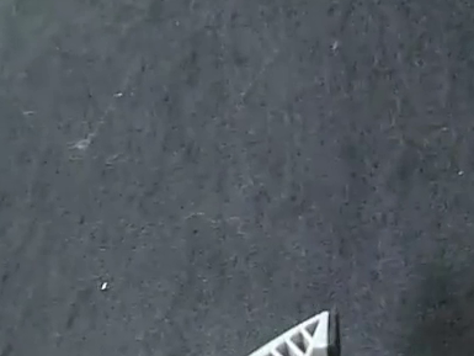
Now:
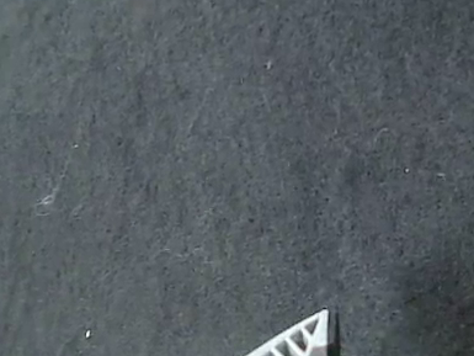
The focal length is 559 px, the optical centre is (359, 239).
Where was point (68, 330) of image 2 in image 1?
[83, 279]
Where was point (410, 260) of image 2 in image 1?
[451, 262]
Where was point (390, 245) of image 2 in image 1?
[432, 244]
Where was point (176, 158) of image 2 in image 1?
[224, 123]
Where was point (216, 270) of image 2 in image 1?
[248, 242]
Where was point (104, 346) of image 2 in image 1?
[119, 301]
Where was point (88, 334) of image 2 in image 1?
[104, 286]
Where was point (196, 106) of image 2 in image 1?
[252, 75]
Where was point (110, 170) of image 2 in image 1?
[152, 125]
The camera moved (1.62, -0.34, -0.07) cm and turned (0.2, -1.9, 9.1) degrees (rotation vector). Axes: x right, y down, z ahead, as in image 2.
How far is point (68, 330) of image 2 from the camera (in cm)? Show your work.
In image 1: (83, 279)
Lens distortion: small
With the camera's turn undone = (83, 279) rotated by (-0.2, 1.9, -9.1) degrees = (115, 321)
Disparity in x = 115 - 68 = 47 px
Pixels from centre = 115 - 359 = -244 px
Depth = (focal length * move right - pixels from centre * move ahead) / disparity = (559 * 1.62 - (-244) * (-0.07)) / 47 = (905.58 - 17.08) / 47 = 888.5 / 47 = 18.9 cm
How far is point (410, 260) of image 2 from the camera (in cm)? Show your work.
In image 1: (451, 262)
Lens distortion: small
With the camera's turn undone = (451, 262) rotated by (-0.2, 1.9, -9.1) degrees = (473, 248)
Disparity in x = 473 - 410 = 63 px
Pixels from centre = 473 - 359 = 114 px
Depth = (focal length * move right - pixels from centre * move ahead) / disparity = (559 * 1.62 - 114 * (-0.07)) / 63 = (905.58 - (-7.98)) / 63 = 913.56 / 63 = 14.5 cm
